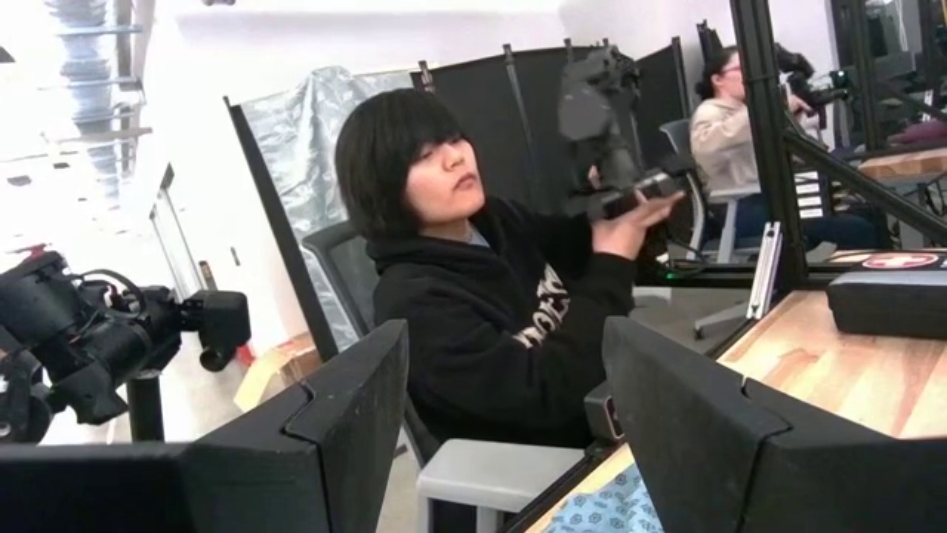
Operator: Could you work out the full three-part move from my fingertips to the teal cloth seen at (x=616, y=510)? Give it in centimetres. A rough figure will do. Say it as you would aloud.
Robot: Ten centimetres to the right; twenty-five centimetres down; nineteen centimetres forward
